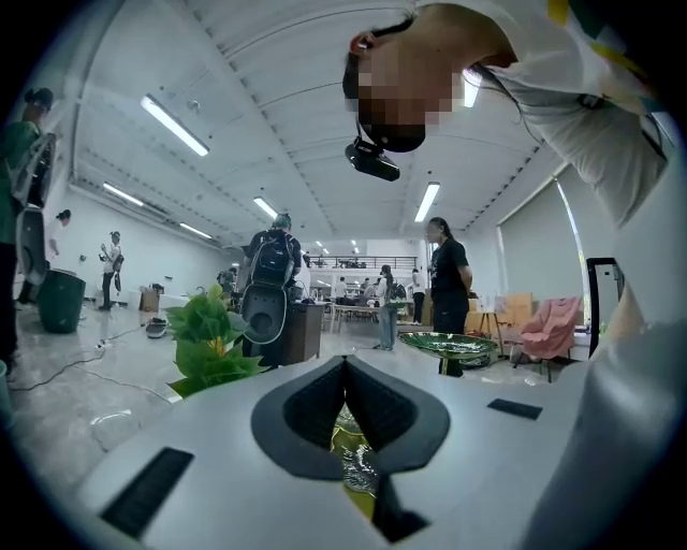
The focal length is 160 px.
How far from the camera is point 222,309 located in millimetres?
304

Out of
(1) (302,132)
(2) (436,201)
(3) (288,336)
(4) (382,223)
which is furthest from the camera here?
(4) (382,223)

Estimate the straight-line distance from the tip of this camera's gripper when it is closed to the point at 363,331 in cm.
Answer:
450.9

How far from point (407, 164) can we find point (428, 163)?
34.2cm

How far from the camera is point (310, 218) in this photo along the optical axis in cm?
409.7

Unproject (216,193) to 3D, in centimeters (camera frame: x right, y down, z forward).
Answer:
(-274.4, -180.4, 276.1)

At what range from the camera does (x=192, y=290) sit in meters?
3.95

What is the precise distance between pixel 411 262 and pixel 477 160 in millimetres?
3420

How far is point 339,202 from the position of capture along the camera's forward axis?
3354mm

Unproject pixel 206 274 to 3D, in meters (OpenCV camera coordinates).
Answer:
(-4.440, -0.087, 4.378)

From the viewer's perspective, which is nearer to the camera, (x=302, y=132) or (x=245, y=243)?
(x=302, y=132)

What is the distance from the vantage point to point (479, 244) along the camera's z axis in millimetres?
3382

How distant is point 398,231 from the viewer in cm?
427.3

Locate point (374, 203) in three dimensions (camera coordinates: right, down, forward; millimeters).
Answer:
(668, -1595, 3308)

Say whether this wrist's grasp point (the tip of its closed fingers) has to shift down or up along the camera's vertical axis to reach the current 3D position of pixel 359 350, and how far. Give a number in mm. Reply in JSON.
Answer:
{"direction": "down", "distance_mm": 1207}

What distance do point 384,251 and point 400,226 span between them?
123.2 centimetres

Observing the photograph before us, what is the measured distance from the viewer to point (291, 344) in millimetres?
1456

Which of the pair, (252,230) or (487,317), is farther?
(252,230)

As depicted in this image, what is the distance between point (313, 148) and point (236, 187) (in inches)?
76.19

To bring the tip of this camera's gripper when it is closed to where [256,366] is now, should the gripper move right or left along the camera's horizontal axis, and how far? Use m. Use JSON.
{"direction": "left", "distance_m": 0.185}

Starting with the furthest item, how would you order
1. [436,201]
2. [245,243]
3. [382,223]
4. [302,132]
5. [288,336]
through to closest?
[245,243] > [382,223] > [436,201] > [302,132] > [288,336]

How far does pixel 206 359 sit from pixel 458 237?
5379 millimetres

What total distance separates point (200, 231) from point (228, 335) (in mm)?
5786

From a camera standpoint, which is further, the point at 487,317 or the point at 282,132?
the point at 487,317

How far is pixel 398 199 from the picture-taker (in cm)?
306.5

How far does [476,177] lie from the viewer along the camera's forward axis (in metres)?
2.08

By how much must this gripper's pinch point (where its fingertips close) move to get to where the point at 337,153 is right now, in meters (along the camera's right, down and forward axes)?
(-0.091, -1.896, 1.958)
